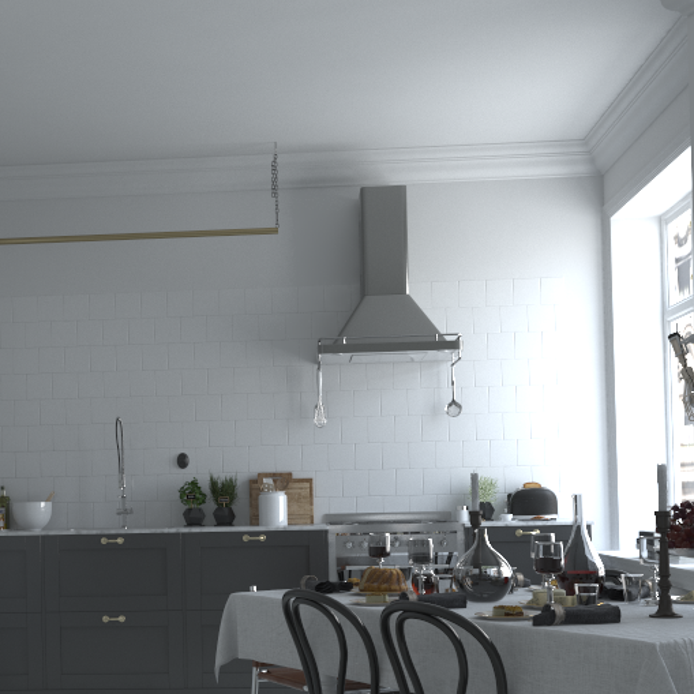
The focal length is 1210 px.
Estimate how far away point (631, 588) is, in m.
4.00
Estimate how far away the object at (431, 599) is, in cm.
379.8
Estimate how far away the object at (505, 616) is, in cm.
347.0
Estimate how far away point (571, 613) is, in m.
3.24
